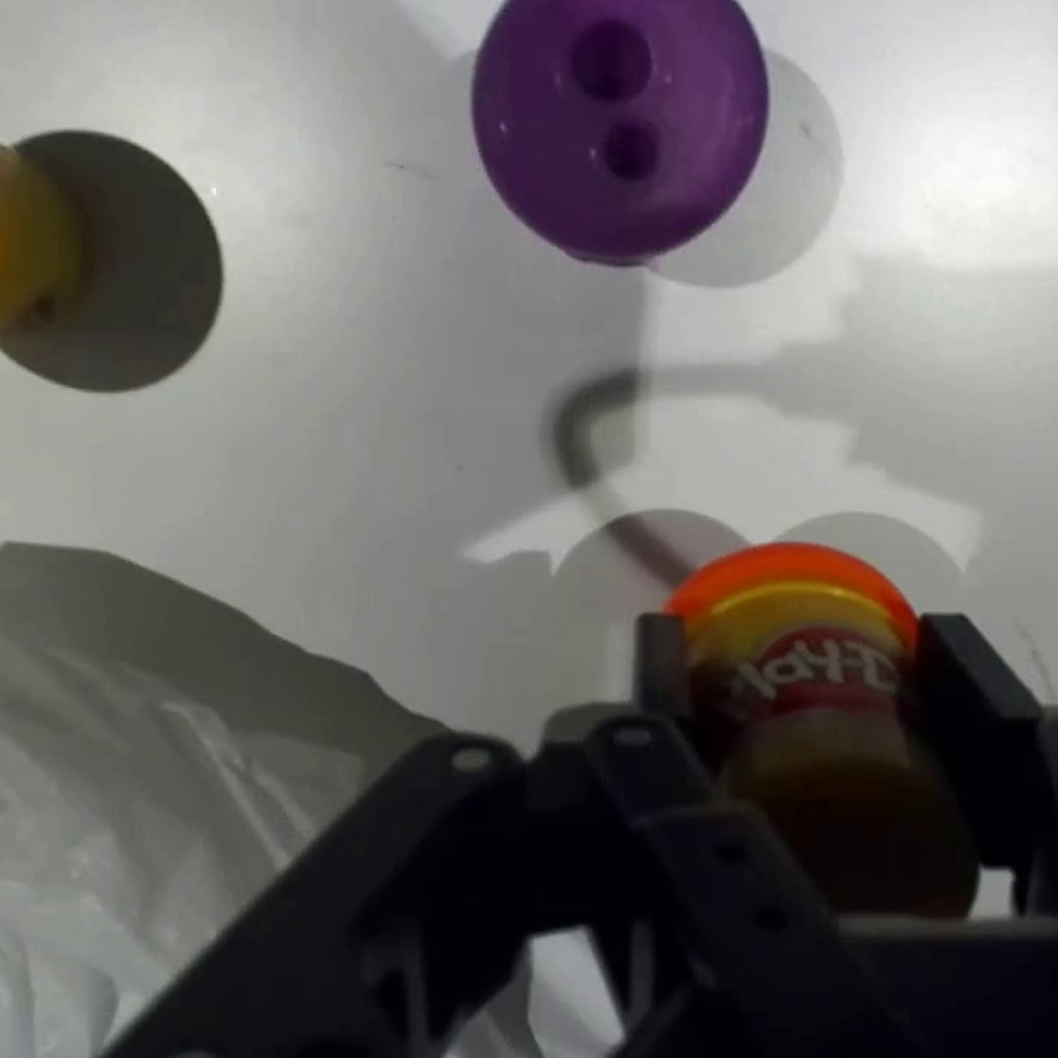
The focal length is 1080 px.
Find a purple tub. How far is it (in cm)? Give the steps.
Location: (604, 199)
Endpoints: (475, 133), (764, 133)
Span in the image = 764 − 475 = 289 px
Physical span ≈ 4.5 cm
Depth = focal length × physical span ÷ span in the image = 1080 × 4.5 ÷ 289 = 16.8 cm
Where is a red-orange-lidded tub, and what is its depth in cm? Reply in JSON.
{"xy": [817, 706], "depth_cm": 14.5}
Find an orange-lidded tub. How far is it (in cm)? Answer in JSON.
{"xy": [808, 625], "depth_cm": 16.4}
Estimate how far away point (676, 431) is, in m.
0.232
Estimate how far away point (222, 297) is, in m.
0.225
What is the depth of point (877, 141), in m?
0.217
